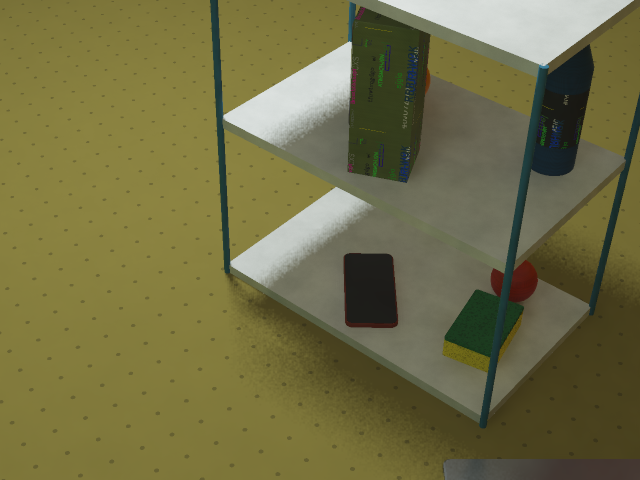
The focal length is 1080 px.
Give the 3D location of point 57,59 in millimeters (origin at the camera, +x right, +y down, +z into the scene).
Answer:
(-490, -337, 2023)

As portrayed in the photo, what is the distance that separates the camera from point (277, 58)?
2.04 metres

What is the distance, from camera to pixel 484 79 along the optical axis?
6.540 feet

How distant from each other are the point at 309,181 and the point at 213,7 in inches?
19.47

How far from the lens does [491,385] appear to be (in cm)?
130.2

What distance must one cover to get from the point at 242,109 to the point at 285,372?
348 millimetres

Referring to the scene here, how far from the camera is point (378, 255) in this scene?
156.9 centimetres

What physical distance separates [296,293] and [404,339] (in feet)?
0.56

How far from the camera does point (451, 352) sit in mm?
1414

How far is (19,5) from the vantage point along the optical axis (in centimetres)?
218.3

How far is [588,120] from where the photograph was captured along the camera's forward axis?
1894 millimetres

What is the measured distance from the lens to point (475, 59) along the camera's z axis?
204.9cm

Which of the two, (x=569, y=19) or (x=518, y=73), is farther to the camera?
(x=518, y=73)

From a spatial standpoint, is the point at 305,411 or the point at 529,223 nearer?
the point at 529,223

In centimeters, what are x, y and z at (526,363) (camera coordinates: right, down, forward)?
(27.0, 16.2, 141.9)

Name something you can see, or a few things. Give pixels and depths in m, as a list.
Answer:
- sponge (479,330): 1.415 m
- phone (370,291): 1.509 m

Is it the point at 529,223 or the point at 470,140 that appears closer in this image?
the point at 529,223

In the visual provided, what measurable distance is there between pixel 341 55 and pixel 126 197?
0.42m
